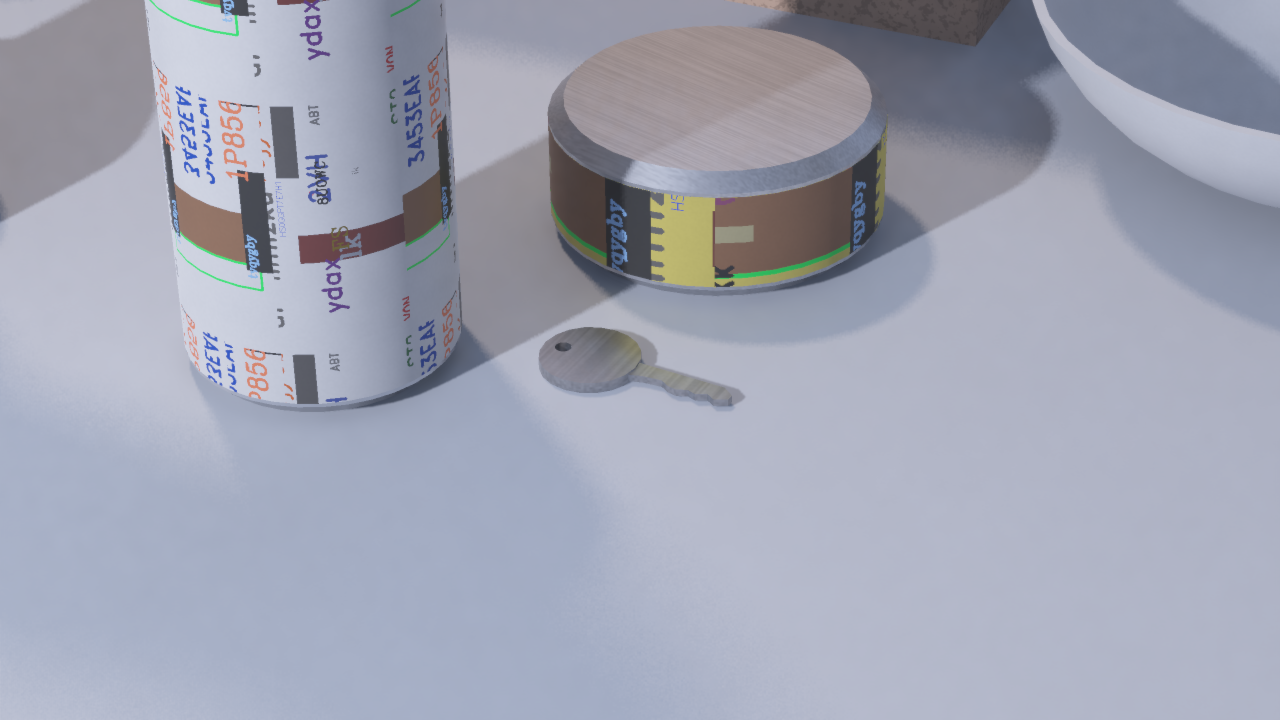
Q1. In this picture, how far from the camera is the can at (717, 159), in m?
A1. 0.698 meters

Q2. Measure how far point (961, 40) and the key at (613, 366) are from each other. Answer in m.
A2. 0.195 meters

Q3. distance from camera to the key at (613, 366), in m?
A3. 0.681 meters

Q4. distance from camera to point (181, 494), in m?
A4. 0.645 meters

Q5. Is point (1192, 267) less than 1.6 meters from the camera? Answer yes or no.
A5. yes

